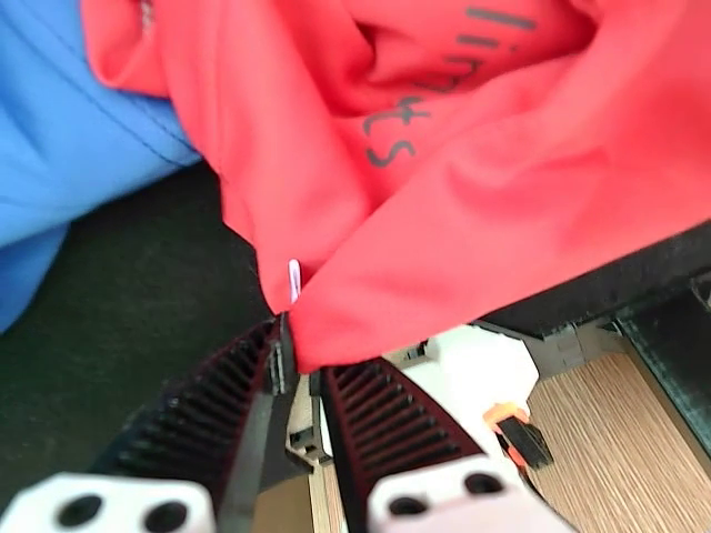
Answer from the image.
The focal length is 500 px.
Q: Please tell me the depth of the spot at x=556, y=328 as seen from the camera.
[1] 81 cm [2] 21 cm [3] 33 cm [4] 52 cm
A: 2
Q: In terms of distance from the camera, by what margin does the spot at x=584, y=338 exceed the spot at x=408, y=492?
[1] 24 cm [2] 14 cm
A: 2
Q: Kindly provide the distance between the spot at x=188, y=358 and the spot at x=556, y=328.
[1] 1 cm [2] 7 cm [3] 3 cm [4] 15 cm
A: 4
Q: Can you measure the spot at x=27, y=351 to the spot at x=584, y=338?
[1] 5 cm [2] 11 cm [3] 47 cm [4] 22 cm
A: 4
